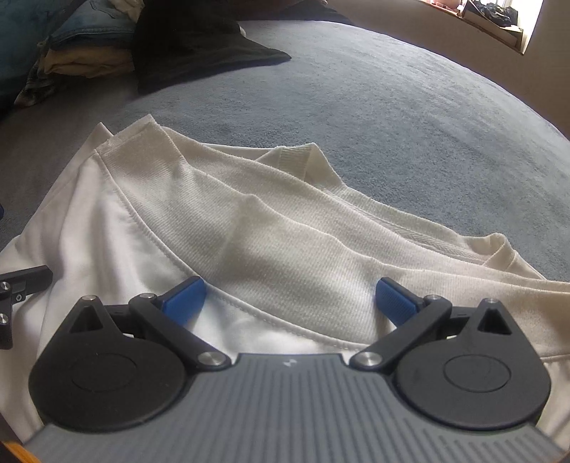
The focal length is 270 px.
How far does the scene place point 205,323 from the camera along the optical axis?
0.397 ft

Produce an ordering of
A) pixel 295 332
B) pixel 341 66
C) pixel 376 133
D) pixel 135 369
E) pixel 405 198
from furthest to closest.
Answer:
pixel 341 66 > pixel 376 133 > pixel 405 198 > pixel 295 332 > pixel 135 369

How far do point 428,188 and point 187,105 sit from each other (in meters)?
0.271

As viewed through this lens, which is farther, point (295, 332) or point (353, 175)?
point (353, 175)

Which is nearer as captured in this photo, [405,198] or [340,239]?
[340,239]

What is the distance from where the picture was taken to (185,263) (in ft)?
0.449

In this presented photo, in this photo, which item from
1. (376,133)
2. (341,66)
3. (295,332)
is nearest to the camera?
(295,332)

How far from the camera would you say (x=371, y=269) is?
15.0 centimetres

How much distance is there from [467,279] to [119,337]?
17.9cm

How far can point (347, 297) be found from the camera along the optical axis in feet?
0.459

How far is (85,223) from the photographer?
14.1cm

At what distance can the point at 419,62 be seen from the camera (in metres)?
0.484

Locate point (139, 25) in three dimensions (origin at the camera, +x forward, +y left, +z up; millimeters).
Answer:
(270, 230, 298)

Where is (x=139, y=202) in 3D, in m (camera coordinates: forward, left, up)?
(0.153, 0.099, 0.013)

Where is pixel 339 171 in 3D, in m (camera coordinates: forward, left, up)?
(0.223, -0.041, 0.043)

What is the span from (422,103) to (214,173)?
12.78 inches

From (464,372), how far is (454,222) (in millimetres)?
197

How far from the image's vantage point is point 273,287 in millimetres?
141

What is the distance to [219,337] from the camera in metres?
0.118

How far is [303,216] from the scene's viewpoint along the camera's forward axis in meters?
0.179

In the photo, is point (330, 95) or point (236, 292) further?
point (330, 95)

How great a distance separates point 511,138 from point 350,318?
470 millimetres

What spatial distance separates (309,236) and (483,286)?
119mm
